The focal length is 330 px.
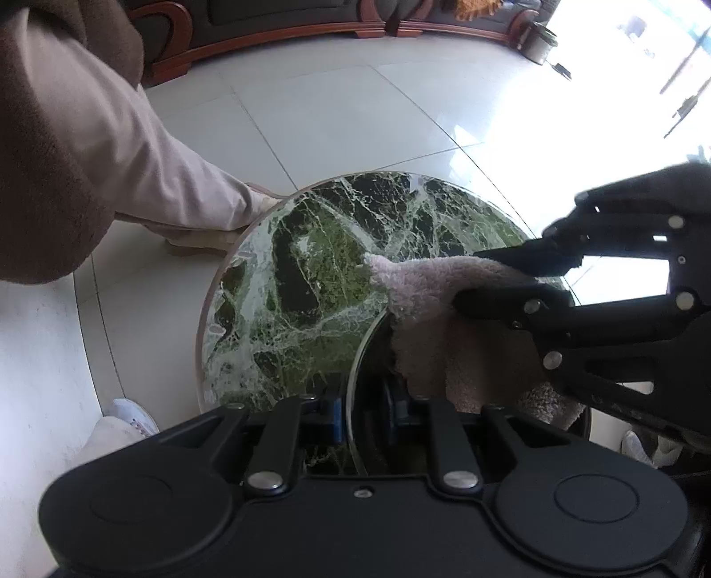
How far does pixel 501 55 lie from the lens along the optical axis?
143.8cm

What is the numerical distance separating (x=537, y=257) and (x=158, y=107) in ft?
4.227

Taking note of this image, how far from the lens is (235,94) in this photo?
926 mm

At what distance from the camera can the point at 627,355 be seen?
0.078 m

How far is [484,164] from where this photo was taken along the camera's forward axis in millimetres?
982

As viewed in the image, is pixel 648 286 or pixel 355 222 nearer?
pixel 355 222

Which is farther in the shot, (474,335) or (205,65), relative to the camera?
(205,65)

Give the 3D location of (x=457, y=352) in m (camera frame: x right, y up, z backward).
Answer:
(0.045, -0.023, -0.160)

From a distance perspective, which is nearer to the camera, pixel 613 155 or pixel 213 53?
pixel 213 53

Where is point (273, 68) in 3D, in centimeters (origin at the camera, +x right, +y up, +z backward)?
(-35.5, 92.2, -101.3)

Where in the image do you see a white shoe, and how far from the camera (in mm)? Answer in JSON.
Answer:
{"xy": [133, 414], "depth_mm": 509}

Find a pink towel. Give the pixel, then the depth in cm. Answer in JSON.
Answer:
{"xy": [444, 311], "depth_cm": 15.5}

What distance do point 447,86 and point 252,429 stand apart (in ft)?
4.847

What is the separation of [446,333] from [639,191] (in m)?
0.117

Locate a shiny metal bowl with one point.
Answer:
(365,343)

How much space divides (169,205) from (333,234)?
36.7 cm

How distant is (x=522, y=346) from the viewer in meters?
0.150

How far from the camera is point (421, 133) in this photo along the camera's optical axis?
98.5cm

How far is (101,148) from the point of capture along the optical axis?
25.8cm

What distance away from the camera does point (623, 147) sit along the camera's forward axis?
52.22 inches

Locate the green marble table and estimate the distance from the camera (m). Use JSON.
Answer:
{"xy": [289, 289], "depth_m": 0.200}
